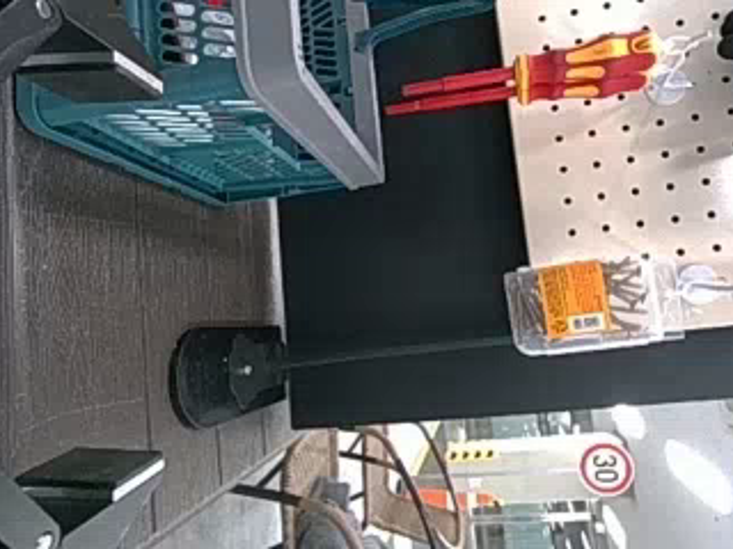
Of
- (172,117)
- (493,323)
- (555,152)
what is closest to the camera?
(172,117)

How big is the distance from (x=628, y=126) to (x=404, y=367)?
0.313 metres

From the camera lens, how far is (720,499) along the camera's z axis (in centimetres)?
192.2

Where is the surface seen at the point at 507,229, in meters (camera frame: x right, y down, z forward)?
(0.141, -0.045, 0.487)

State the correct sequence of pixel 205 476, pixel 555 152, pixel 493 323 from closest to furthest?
pixel 205 476 < pixel 555 152 < pixel 493 323

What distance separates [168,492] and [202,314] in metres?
0.136

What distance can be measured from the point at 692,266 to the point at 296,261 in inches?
15.12

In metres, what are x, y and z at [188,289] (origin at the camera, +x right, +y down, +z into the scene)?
(-0.140, 0.012, 0.404)

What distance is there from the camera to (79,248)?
298 millimetres

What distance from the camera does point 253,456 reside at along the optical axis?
46.7 cm

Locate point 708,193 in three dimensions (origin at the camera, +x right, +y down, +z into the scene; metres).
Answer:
(0.295, -0.070, 0.407)

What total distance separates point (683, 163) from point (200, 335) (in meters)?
0.430

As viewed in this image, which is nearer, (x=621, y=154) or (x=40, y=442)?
(x=40, y=442)

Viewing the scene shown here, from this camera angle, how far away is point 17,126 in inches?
10.50

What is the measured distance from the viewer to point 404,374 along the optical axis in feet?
1.687

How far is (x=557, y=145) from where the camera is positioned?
440 millimetres

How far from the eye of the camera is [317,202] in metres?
0.550

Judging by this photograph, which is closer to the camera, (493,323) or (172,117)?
(172,117)

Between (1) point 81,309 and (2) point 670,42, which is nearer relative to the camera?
(1) point 81,309

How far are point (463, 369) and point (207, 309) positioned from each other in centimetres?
25.2

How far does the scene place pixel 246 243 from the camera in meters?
0.510

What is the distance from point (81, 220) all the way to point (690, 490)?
7.893 feet

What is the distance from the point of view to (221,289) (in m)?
0.451
